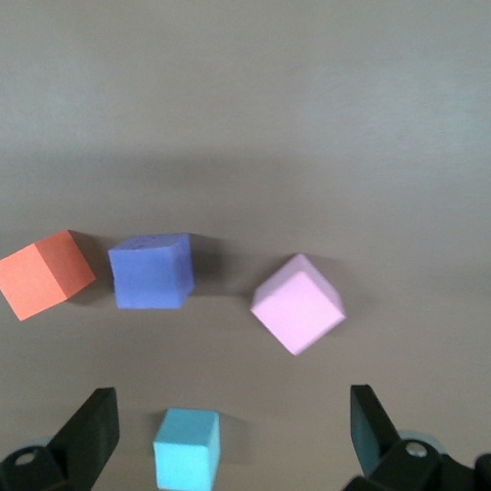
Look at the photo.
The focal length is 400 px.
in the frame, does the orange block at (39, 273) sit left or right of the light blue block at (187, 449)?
Left.
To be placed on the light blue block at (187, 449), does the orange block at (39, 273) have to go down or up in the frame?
Down.
